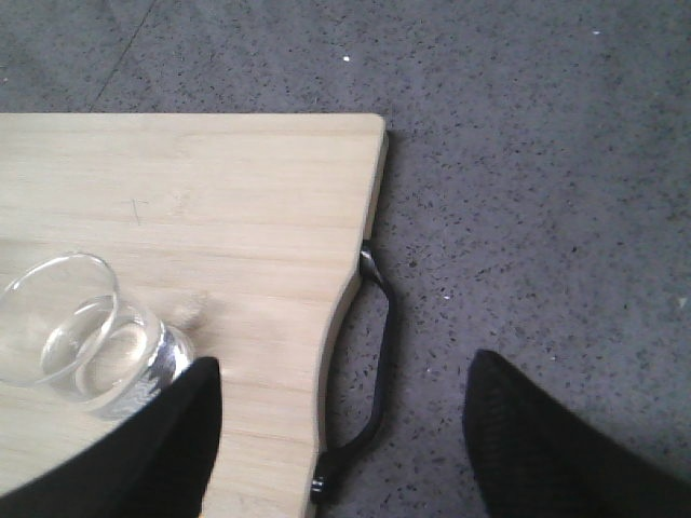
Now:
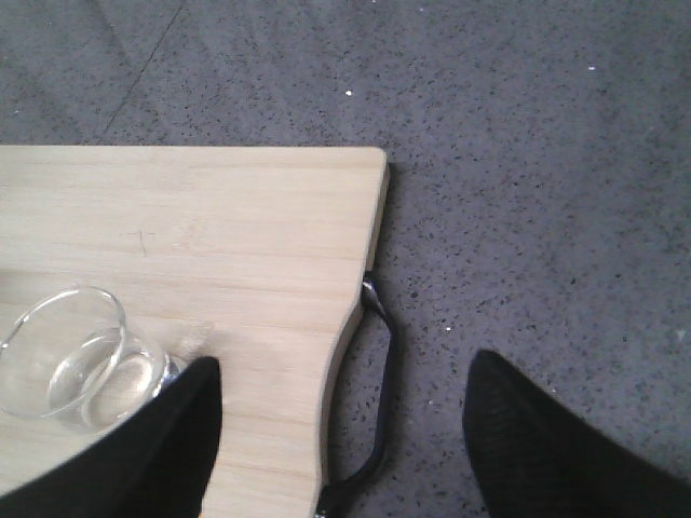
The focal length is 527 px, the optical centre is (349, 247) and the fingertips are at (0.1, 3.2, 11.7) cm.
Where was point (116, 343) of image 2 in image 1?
[109, 311]
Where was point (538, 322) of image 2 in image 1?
[538, 290]
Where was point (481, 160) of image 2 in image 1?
[481, 127]
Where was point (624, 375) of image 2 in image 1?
[624, 342]
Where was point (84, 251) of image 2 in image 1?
[77, 221]
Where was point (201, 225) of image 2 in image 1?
[195, 193]
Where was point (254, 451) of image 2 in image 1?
[252, 419]
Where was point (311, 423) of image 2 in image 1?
[308, 391]
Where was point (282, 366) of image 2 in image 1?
[279, 334]
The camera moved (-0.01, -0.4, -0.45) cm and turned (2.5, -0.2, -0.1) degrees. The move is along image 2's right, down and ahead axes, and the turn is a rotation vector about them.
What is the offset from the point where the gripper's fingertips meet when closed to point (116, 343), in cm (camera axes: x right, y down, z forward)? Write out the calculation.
In image 1: (109, 311)
Lens distortion: small
Corrected for the turn = (109, 311) rotated by (-2.5, 0.2, 0.1) degrees = (110, 334)
Parallax in y = 334 - 343 = -9 px, too small to triangulate
Depth by eye: about 21.8 cm
Right of the camera = (x - centre x) * depth / focal length = (116 - 349) * 21.8 / 527 = -9.6 cm
Down from the camera = (y - centre y) * depth / focal length = (343 - 247) * 21.8 / 527 = 4.0 cm
From the fingertips = (right, down, depth) - fingertips = (-9.6, 4.0, 21.8) - (0.1, 3.2, 11.7) = (-9.7, 0.8, 10.1) cm
Would the fingertips close on that exact spot? no
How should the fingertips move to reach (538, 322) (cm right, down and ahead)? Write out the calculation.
In image 1: (538, 290)
Lens distortion: small
Corrected for the turn = (538, 290) rotated by (-2.5, 0.2, 0.1) degrees = (541, 314)
Parallax in y = 314 - 322 = -8 px, too small to triangulate
Depth by eye: about 23.9 cm
Right of the camera = (x - centre x) * depth / focal length = (538 - 349) * 23.9 / 527 = 8.6 cm
Down from the camera = (y - centre y) * depth / focal length = (322 - 247) * 23.9 / 527 = 3.4 cm
From the fingertips = (right, down, depth) - fingertips = (8.6, 3.4, 23.9) - (0.1, 3.2, 11.7) = (8.5, 0.2, 12.2) cm
Would the fingertips close on that exact spot? no
